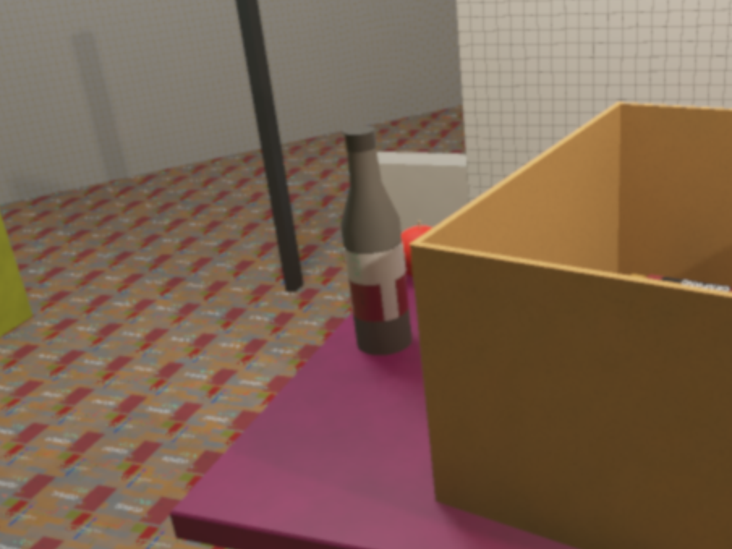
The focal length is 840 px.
How far is the bottle at <373, 251> from where the picture was taken? Say it as you would aloud.
Eighty-three centimetres.
How far is point <616, 266> from where the picture was taken? Say it as you would aloud.
Ninety-two centimetres.
How far is point <708, 97> from where the picture was taken? Say it as you would aloud.
One hundred eighteen centimetres.
How far is point <706, 229> from where the picture was taken? Say it as you would aloud.
Eighty-five centimetres.
How far is point <604, 412> from where the picture was taken? Say it as you would aloud.
Fifty-three centimetres.
